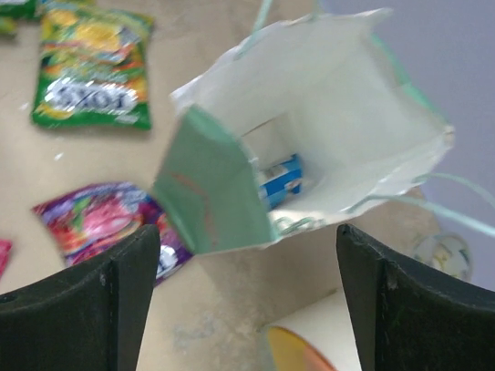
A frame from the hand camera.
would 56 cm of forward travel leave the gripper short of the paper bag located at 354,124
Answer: no
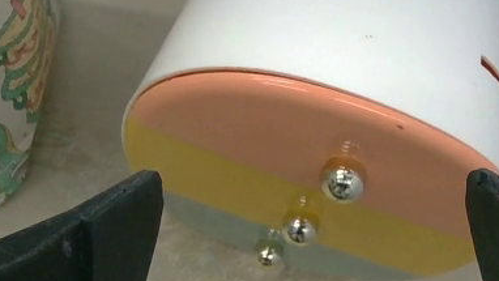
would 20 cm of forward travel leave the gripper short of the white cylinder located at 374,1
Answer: no
